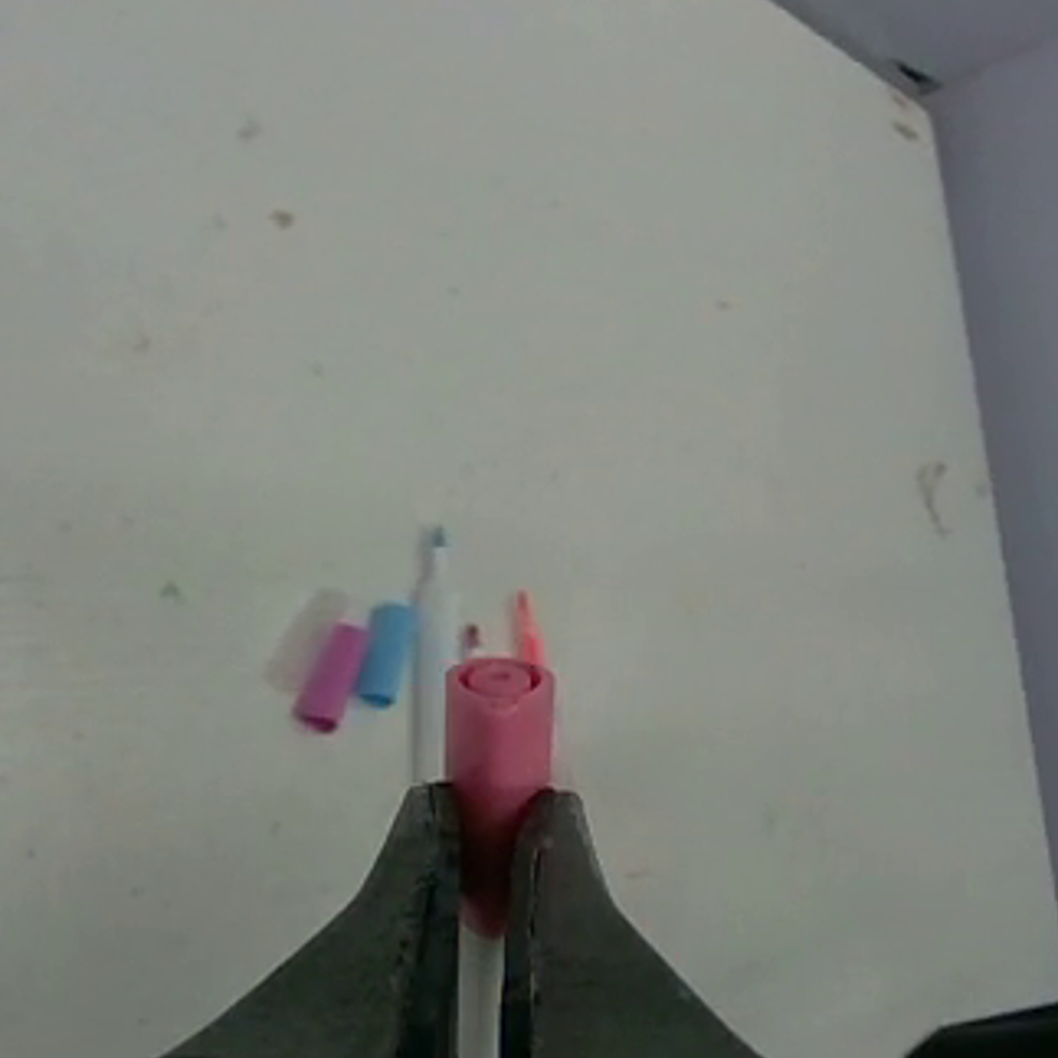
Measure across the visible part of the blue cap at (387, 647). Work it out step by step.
Physical size ~ 3.2 cm
Edge pixels: (375, 706), (397, 604)
Size in the image = sqrt((397 - 375)**2 + (706 - 604)**2) = 104 px
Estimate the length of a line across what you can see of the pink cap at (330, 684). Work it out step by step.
Physical size ~ 3.2 cm
Edge pixels: (311, 724), (359, 627)
Size in the image = sqrt((359 - 311)**2 + (724 - 627)**2) = 108 px
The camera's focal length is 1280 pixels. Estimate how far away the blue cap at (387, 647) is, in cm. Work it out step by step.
Distance from the camera = focal length * physical size / size in the image = 1280 * 3.2 / 104 = 39.4 cm
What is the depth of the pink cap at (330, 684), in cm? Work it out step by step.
Distance from the camera = focal length * physical size / size in the image = 1280 * 3.2 / 108 = 37.9 cm
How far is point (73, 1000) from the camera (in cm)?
29.7
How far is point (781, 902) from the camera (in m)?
0.533
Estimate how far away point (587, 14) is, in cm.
53.6
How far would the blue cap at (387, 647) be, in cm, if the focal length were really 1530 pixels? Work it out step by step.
Distance from the camera = focal length * physical size / size in the image = 1530 * 3.2 / 104 = 47.1 cm
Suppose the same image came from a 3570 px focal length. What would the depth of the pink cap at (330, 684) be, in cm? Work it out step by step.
Distance from the camera = focal length * physical size / size in the image = 3570 * 3.2 / 108 = 105.8 cm
